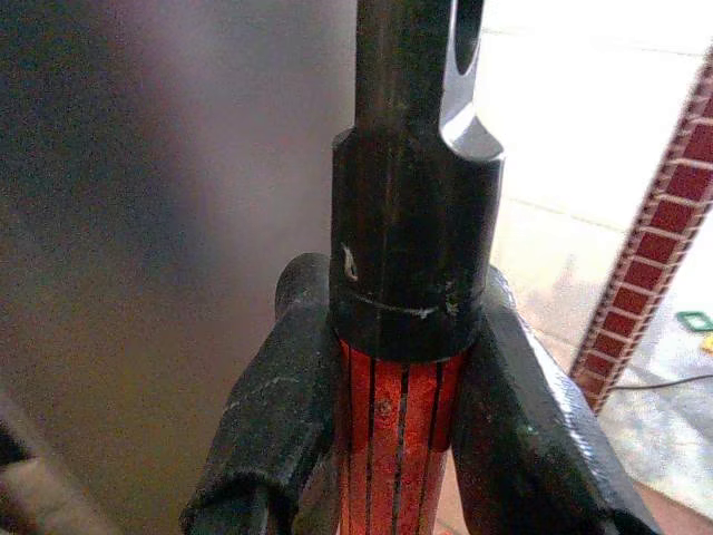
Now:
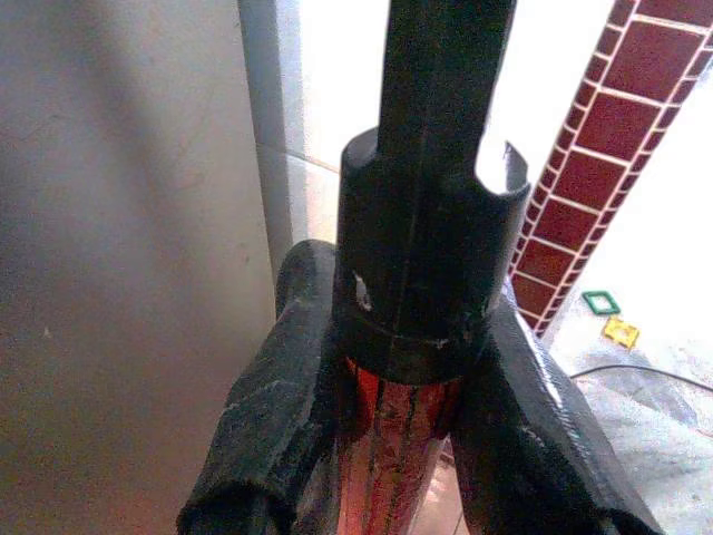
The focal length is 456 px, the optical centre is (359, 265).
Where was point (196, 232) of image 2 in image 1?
hidden
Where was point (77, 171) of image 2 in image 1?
hidden
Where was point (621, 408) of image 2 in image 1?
out of view
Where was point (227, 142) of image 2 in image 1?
hidden
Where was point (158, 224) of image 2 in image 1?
hidden
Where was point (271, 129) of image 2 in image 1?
hidden
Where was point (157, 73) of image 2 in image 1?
hidden
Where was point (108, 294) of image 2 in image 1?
hidden
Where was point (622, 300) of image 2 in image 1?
out of view
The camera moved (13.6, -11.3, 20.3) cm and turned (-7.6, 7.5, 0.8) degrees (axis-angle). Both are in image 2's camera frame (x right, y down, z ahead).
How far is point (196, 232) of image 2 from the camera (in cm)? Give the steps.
In image 1: hidden, so can't triangulate
Estimated depth ≈ 42.6 cm
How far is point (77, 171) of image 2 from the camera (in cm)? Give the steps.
In image 1: hidden, so can't triangulate
Estimated depth ≈ 29.3 cm
